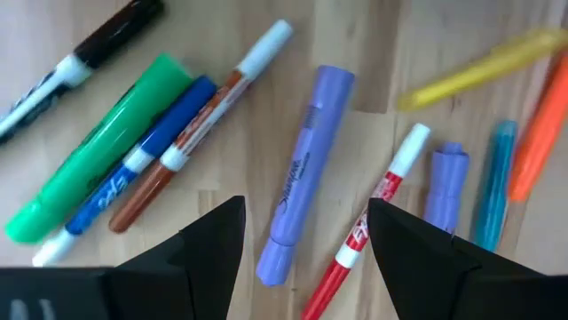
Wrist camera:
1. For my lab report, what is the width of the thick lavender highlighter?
17 millimetres
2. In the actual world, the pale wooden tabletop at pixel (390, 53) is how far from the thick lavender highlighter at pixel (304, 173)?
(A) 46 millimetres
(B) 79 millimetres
(B) 79 millimetres
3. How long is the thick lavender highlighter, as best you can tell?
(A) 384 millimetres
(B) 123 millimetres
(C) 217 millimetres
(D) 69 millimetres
(B) 123 millimetres
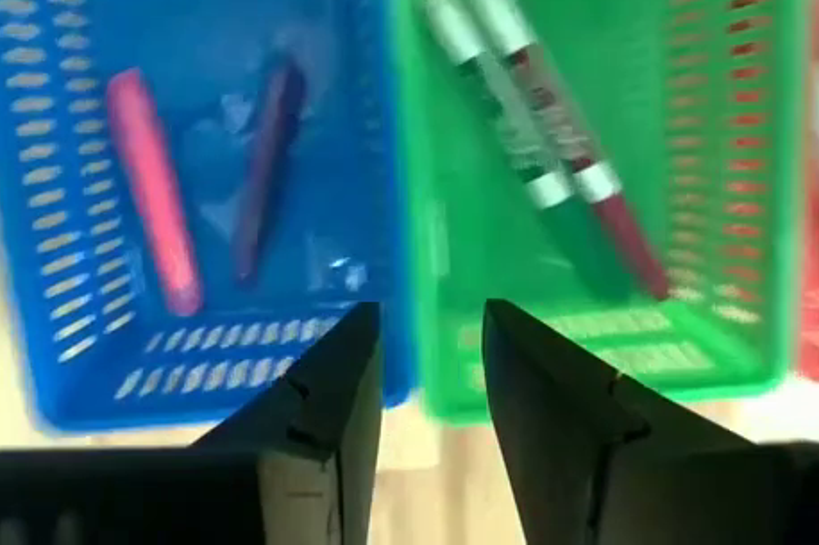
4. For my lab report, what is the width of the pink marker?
16 millimetres
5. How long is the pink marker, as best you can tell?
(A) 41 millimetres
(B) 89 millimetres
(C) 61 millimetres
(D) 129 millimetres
(B) 89 millimetres
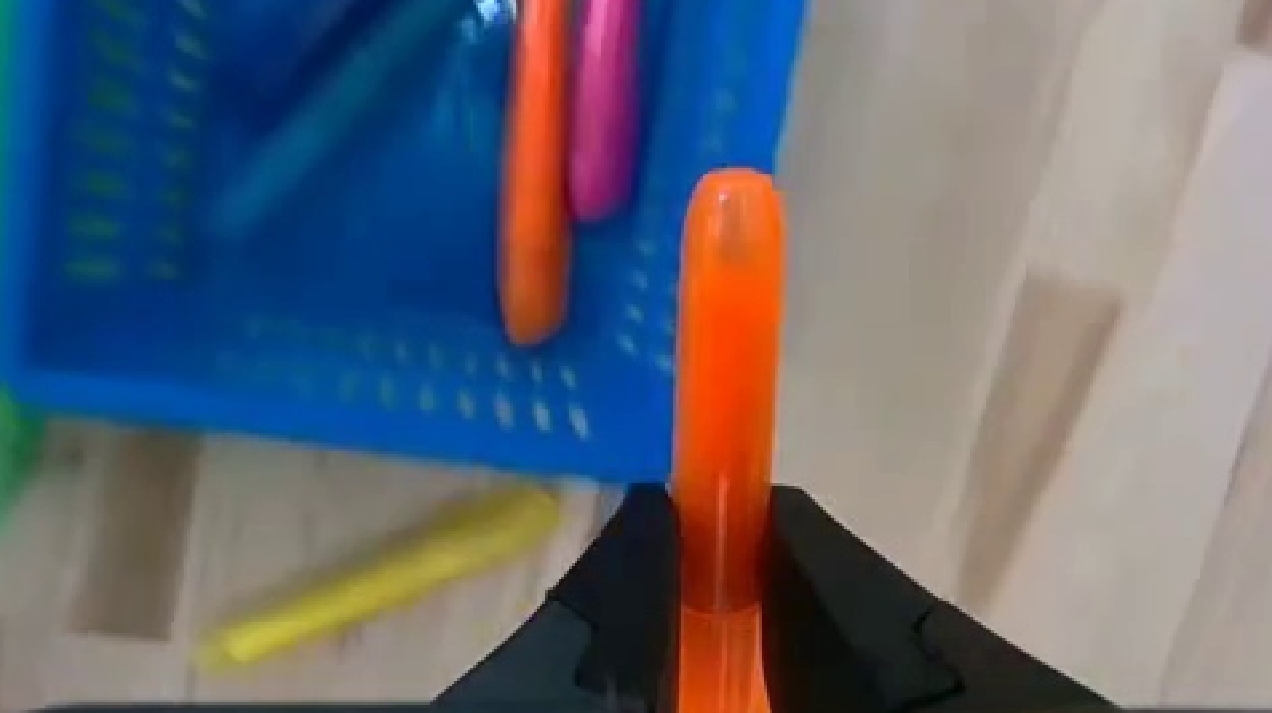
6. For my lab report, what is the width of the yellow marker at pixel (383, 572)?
15 millimetres
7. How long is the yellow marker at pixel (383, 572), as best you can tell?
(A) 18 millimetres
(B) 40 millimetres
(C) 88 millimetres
(C) 88 millimetres
